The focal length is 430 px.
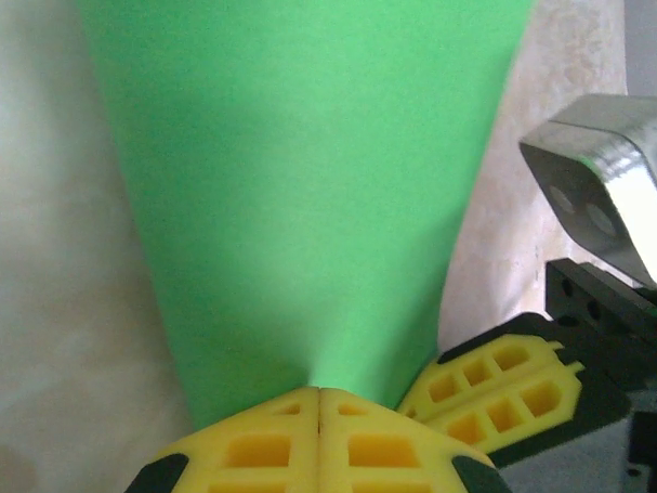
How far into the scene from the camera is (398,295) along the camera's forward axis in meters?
0.112

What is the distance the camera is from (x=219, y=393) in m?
0.078

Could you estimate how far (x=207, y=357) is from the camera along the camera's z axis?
0.249 ft

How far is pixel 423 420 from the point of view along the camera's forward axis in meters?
0.132

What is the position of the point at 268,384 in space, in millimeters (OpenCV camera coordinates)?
(-12, 27, 84)

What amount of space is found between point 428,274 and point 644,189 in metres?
0.054

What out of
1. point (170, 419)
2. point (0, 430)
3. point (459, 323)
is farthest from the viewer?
point (459, 323)

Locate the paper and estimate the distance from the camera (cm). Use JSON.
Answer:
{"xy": [301, 186], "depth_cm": 8.0}

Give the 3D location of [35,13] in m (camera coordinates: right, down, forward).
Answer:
(-0.048, -0.038, 0.068)

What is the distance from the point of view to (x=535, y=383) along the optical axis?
0.121 m

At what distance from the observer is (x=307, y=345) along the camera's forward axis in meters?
0.089

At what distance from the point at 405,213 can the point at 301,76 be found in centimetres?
4.5

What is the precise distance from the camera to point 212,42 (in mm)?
66

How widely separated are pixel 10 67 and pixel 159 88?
25 mm

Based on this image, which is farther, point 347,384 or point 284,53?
point 347,384

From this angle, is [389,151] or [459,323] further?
[459,323]

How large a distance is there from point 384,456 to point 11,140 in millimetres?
80

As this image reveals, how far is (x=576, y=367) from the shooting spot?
119mm
